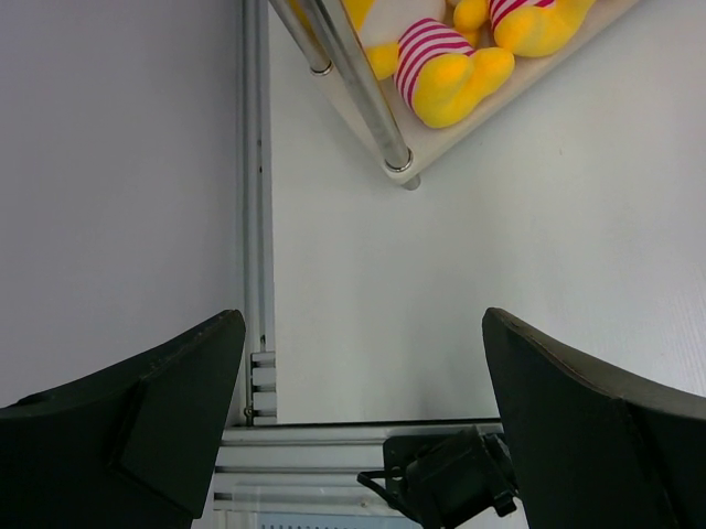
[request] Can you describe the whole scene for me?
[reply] A white tabletop fills much of the view, with two dark gripper jaws coming in from the lower left and right. At the top, yellow plush toys with pink-and-white striped parts sit on a pale shelf with shiny metal posts. A plain greyish panel is on the left, and metal rails and a black device are visible at the bottom.
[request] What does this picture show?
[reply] A gripper's two dark jaws reach over a mostly bare white surface, with part of a small shelf holding yellow plush toys at the top.
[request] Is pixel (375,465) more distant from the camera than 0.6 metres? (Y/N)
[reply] N.
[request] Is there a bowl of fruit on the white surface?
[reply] No, there is no bowl of fruit there.
